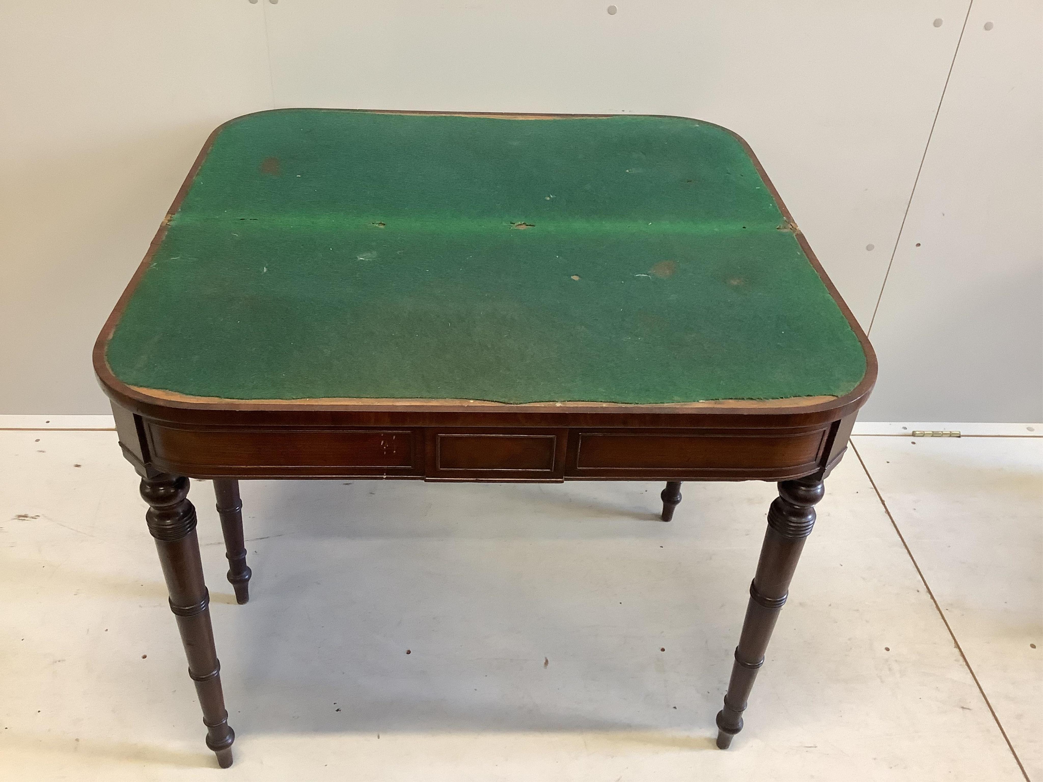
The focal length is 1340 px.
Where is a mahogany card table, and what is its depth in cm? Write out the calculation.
Location: (476, 329)
Opposite edges: (100, 335), (857, 329)
Size in pixels = sqrt((857 - 100)^2 + (335 - 329)^2) = 757 px
Physical size: about 90.0 cm
Distance = focal length * physical size / size in pixels = 1340 * 90.0 / 757 = 159.3 cm
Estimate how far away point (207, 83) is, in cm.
210.8
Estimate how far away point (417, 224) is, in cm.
175.6
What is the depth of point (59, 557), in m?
2.171
